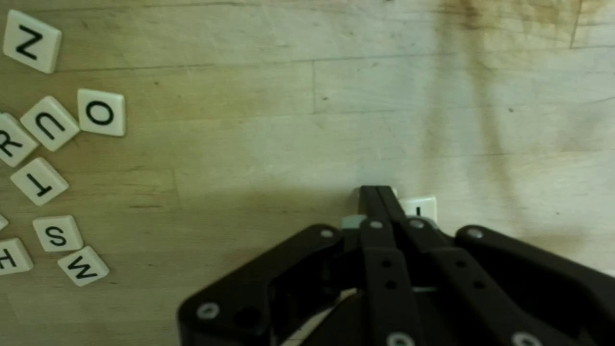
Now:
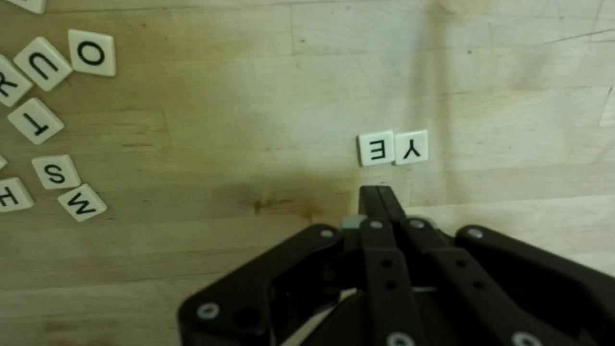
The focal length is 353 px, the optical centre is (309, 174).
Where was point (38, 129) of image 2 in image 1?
[41, 189]
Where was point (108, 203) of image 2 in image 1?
[111, 266]
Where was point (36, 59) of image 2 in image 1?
[43, 119]
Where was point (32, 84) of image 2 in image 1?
[38, 144]
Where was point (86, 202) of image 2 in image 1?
[87, 265]
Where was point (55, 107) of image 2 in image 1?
[60, 167]
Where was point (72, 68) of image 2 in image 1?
[79, 128]
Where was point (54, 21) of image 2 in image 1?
[64, 80]
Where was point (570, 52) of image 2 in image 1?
out of view
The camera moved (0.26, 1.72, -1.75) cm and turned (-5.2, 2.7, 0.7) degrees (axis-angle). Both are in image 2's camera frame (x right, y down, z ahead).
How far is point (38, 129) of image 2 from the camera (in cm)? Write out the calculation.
Same point in image 1: (41, 189)
Lens distortion: small
Corrected for the turn = (41, 189) rotated by (5.2, -2.7, -0.7) degrees = (14, 160)
Parallax in y = 160 - 129 = 31 px
Pixels from centre = 160 - 174 = -14 px
Depth = (focal length * move down - pixels from centre * move ahead) / parallax = (353 * 1.72 - (-14) * (-1.75)) / 31 = (607.16 - 24.5) / 31 = 582.66 / 31 = 18.8 cm
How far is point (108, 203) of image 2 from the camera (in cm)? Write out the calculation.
Same point in image 1: (111, 266)
Lens distortion: small
Corrected for the turn = (111, 266) rotated by (5.2, -2.7, -0.7) degrees = (94, 237)
Parallax in y = 237 - 203 = 34 px
Pixels from centre = 237 - 174 = 63 px
Depth = (focal length * move down - pixels from centre * move ahead) / parallax = (353 * 1.72 - 63 * (-1.75)) / 34 = (607.16 - (-110.25)) / 34 = 717.41 / 34 = 21.1 cm
